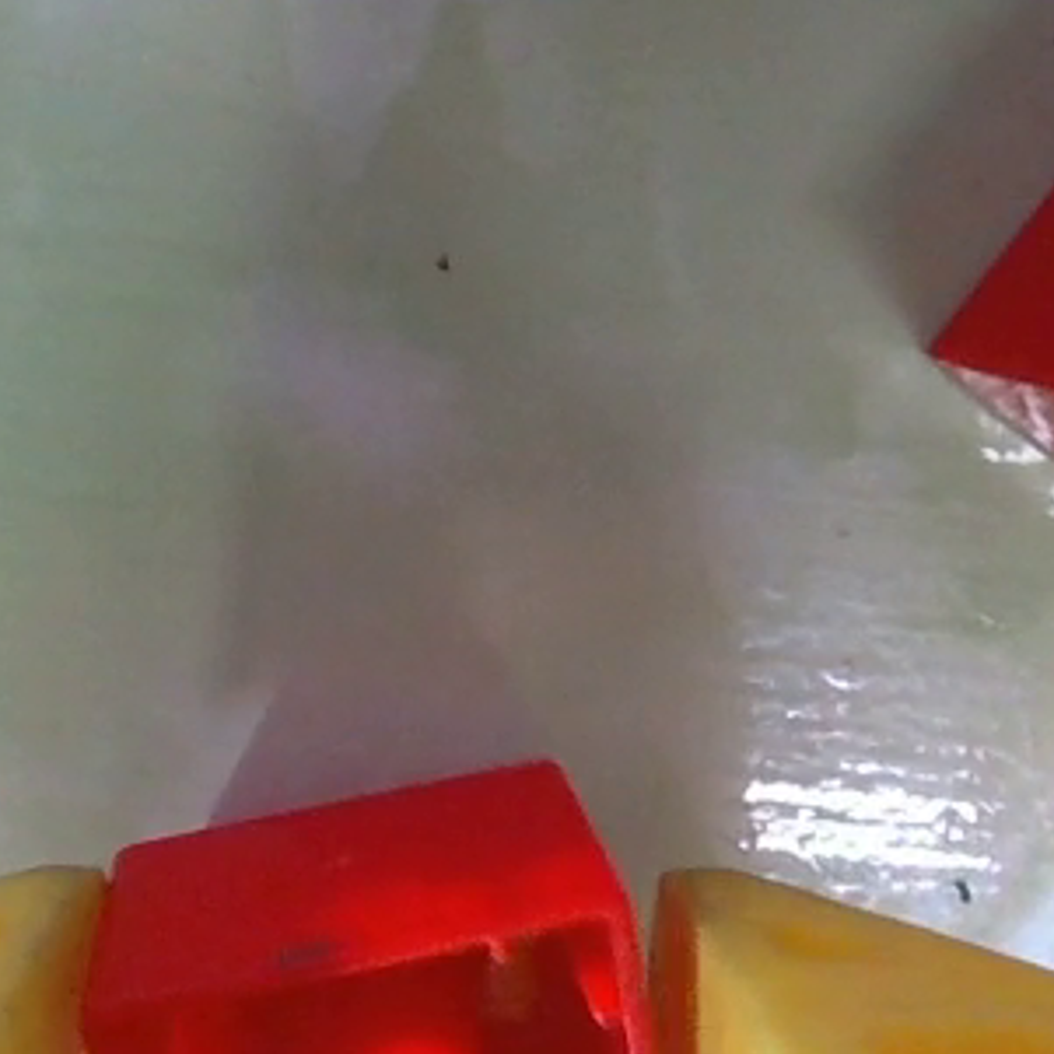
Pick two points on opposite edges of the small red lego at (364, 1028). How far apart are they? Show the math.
Actual span ≈ 3.2 cm
Edge pixels: (89, 1047), (641, 1010)
Span in the image = √((641 - 89)² + (1047 - 1010)²) = 553 px
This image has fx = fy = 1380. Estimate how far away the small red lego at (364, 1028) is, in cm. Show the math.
Depth = focal length × actual span / span in the image = 1380 × 3.2 / 553 = 8.0 cm
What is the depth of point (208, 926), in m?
0.086
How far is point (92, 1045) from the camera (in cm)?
7.9
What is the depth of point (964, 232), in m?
0.096
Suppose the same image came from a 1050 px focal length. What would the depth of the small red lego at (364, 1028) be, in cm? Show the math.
Depth = focal length × actual span / span in the image = 1050 × 3.2 / 553 = 6.1 cm
